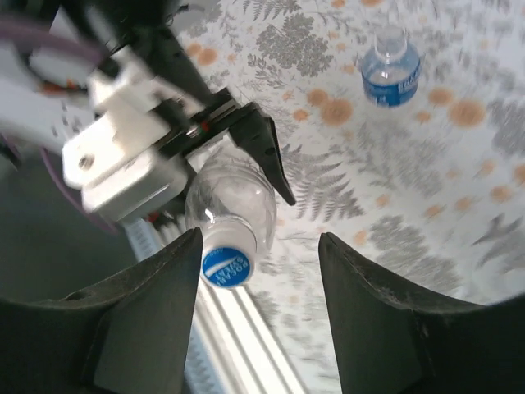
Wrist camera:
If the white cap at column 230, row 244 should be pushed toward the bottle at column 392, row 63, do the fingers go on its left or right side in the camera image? left
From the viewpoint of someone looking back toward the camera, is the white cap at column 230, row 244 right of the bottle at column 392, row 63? yes
